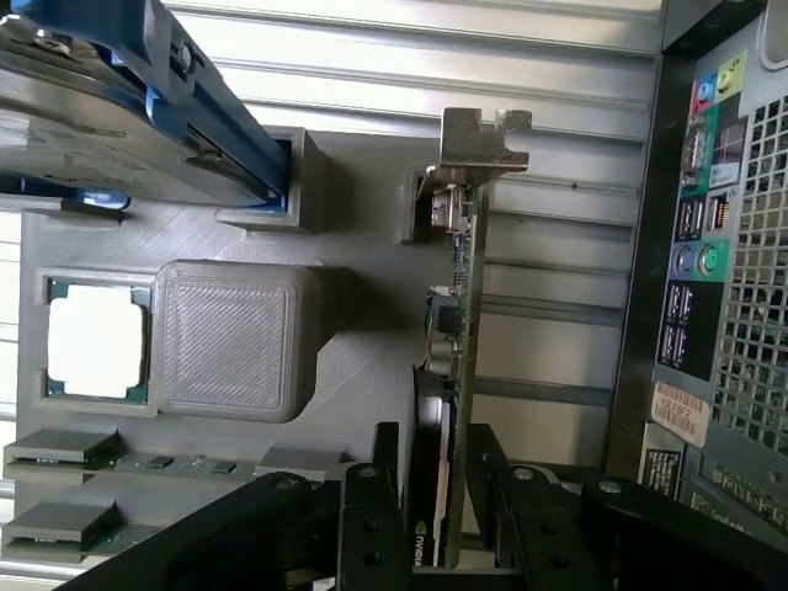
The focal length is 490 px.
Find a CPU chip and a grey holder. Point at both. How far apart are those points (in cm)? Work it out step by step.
CPU chip: at (95, 342), depth ≈ 21.3 cm
Grey holder: at (235, 340), depth ≈ 8.4 cm
Gap in the image plane ≈ 10.5 cm
Depth gap = 21.3 − 8.4 = 12.9 cm
Total distance = √(gap in the image plane² + depth gap²) = √(10.5² + 12.9²) = 16.6 cm
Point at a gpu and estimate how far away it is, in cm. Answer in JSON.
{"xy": [457, 308], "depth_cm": 15.5}
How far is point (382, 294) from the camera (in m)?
0.23
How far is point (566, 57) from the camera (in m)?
0.23
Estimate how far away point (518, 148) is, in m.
0.23
